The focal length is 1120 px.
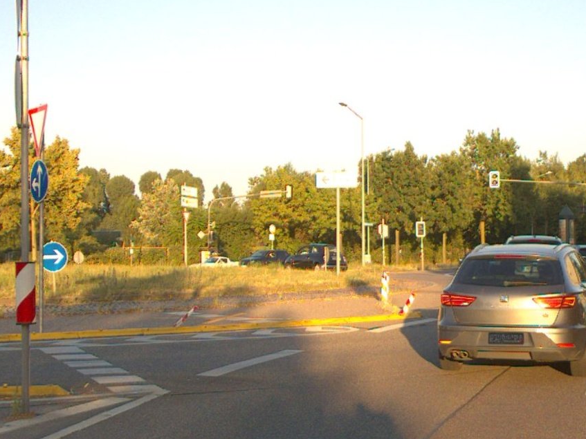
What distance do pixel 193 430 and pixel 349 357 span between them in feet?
17.1

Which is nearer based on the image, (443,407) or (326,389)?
(443,407)

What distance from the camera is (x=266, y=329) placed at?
692 inches

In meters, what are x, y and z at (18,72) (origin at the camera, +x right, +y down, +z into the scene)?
(-2.27, -1.15, 9.43)

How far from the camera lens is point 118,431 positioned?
869cm

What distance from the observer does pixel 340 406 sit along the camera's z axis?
10.1m

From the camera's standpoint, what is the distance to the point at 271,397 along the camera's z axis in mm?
10520

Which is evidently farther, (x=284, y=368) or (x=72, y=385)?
(x=284, y=368)

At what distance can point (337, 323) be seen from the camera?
18.5m

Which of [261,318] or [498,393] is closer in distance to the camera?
[498,393]

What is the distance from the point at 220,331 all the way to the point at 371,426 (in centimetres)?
817

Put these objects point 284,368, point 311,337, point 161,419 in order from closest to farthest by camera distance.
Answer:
point 161,419 < point 284,368 < point 311,337

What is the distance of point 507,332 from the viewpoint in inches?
451

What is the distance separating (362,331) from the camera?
56.7 feet

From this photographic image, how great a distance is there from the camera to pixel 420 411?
32.4 feet

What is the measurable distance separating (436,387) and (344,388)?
934 millimetres

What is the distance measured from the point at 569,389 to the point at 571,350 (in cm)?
40

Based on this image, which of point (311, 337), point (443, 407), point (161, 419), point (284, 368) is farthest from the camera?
point (311, 337)

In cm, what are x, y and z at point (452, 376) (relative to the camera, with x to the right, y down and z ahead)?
(175, 164, 1215)

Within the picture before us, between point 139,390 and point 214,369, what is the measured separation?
1707 mm

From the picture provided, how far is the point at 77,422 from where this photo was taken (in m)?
9.07

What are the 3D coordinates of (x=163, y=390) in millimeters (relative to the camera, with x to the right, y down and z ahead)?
(-1239, 1569, 10834)

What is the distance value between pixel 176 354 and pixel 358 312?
7757 mm
